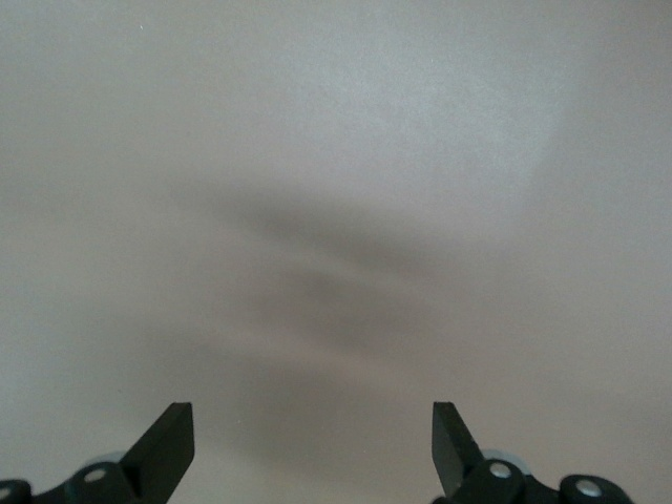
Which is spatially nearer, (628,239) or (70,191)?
(628,239)

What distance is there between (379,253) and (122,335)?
292 mm

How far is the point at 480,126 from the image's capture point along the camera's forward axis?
36.6 cm

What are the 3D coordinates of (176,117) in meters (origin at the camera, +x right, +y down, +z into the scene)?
(-0.153, -0.132, 0.382)

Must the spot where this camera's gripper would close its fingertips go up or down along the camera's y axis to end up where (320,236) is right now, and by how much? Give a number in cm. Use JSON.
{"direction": "up", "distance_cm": 8.2}

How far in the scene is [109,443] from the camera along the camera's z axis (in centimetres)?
47.2

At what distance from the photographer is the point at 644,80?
0.348m

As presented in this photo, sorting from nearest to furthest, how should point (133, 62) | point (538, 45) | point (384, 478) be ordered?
point (538, 45)
point (133, 62)
point (384, 478)

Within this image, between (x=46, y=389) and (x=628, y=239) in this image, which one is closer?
(x=628, y=239)

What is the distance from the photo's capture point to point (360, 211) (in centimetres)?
39.1

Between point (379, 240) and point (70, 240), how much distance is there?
1.044 feet

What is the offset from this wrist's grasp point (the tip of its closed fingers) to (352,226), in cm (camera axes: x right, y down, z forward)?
(2.3, -9.2, 23.1)

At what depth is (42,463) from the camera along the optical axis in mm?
485

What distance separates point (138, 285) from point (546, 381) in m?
0.436

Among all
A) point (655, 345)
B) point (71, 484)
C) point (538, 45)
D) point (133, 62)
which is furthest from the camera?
point (655, 345)

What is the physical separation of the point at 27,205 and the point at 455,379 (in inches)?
18.72

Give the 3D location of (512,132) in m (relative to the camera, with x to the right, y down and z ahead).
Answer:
(0.157, -0.112, 0.365)

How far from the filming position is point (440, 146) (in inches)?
14.66

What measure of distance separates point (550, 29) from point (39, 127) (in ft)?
1.577

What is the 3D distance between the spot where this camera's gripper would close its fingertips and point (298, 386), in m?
0.287

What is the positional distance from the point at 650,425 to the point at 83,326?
2.003 feet

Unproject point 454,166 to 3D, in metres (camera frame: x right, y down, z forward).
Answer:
(0.106, -0.083, 0.376)

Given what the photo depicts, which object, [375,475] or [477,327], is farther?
[375,475]

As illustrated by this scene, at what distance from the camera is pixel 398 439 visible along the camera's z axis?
44.4 centimetres

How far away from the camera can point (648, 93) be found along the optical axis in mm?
350

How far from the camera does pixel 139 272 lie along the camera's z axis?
421 mm

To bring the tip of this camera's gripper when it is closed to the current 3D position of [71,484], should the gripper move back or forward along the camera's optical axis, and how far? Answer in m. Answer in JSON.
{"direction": "back", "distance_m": 0.064}
